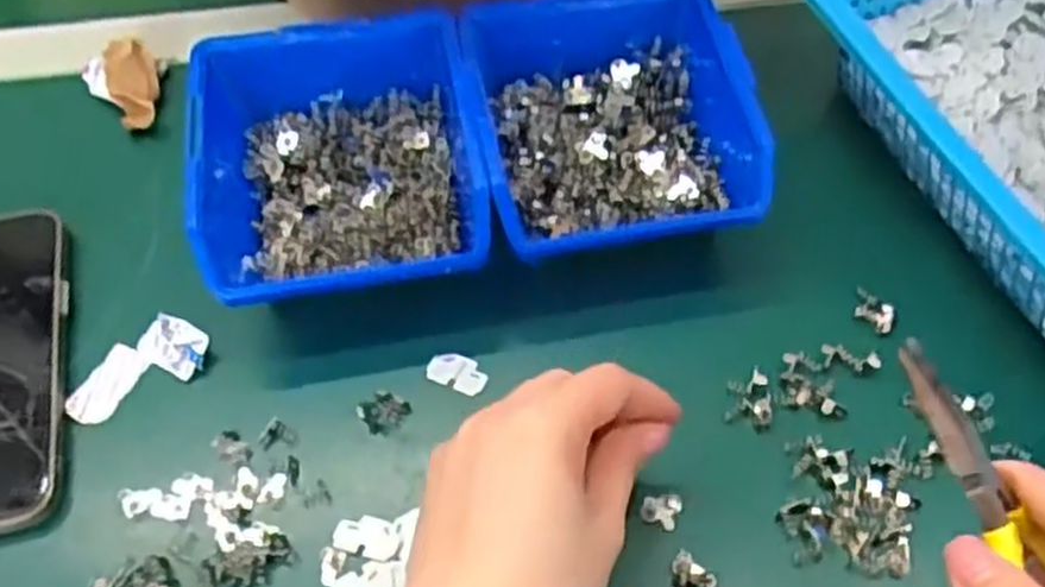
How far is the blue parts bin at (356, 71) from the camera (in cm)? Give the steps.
Endpoints: (182, 171), (486, 171)
True size ≈ 13.8 cm
Size in pixels = 486 - 182 = 304 px
Focal length ≈ 950 px
Distance from the camera = focal length * true size / size in pixels = 950 * 13.8 / 304 = 43.1 cm
